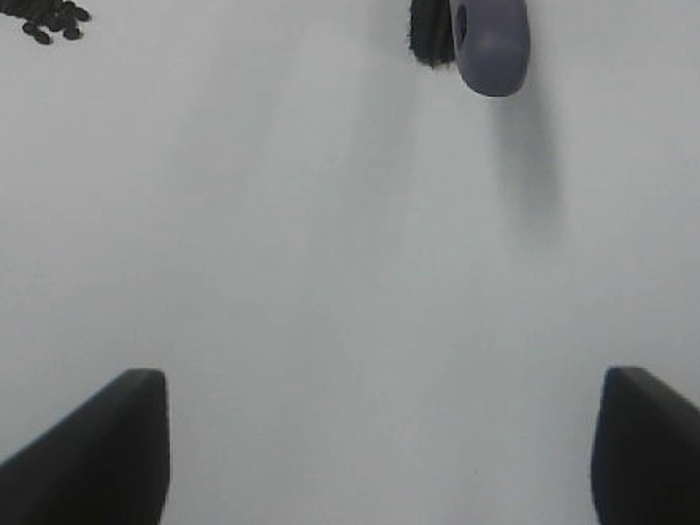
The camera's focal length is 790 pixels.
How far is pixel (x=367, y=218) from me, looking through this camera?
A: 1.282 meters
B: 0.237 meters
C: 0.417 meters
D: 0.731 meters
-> C
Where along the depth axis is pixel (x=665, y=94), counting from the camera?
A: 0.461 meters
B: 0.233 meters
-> A
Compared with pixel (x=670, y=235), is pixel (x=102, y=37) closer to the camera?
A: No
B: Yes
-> A
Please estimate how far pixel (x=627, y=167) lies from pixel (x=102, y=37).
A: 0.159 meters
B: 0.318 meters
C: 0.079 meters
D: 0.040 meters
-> B
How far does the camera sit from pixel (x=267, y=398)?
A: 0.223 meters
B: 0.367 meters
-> B
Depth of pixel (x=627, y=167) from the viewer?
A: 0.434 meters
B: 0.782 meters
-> A
